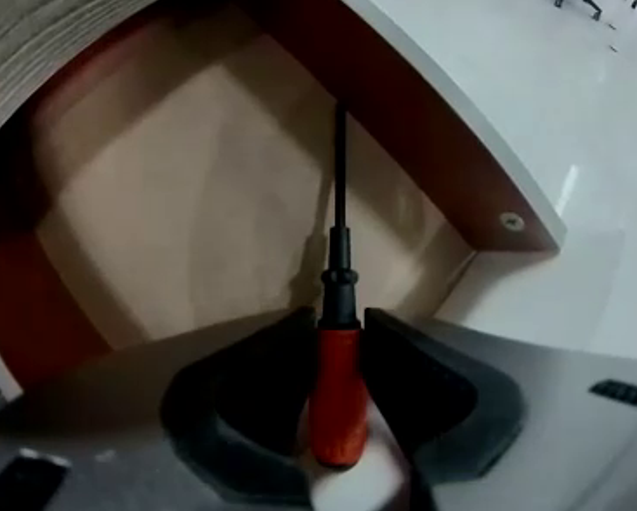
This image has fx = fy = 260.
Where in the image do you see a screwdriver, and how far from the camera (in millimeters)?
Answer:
column 339, row 393, 112 mm
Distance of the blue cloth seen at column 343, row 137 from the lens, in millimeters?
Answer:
I don't see any blue cloth in this image.
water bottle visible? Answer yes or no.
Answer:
No.
